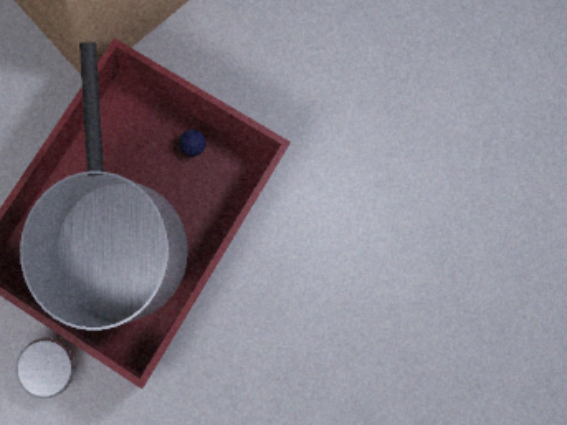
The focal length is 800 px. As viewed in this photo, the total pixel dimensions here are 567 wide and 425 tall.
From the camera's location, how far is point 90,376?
1185mm

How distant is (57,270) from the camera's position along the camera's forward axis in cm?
110.6

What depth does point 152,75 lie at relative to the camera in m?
1.177

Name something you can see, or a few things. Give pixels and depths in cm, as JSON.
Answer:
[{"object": "can", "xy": [45, 367], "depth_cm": 114.2}, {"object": "pot", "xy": [101, 237], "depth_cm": 111.2}]

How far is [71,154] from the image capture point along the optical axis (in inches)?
48.15

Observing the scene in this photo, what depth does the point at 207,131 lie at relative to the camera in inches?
49.73

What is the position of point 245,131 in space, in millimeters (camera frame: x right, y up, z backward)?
(-58, 121, -1194)

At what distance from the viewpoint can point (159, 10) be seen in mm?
1220

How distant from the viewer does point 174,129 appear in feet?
4.118

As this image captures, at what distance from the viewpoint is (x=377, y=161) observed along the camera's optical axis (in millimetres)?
1303

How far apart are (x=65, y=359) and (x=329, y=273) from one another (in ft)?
1.369

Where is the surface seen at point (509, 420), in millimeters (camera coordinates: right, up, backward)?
(317, -297, -1276)
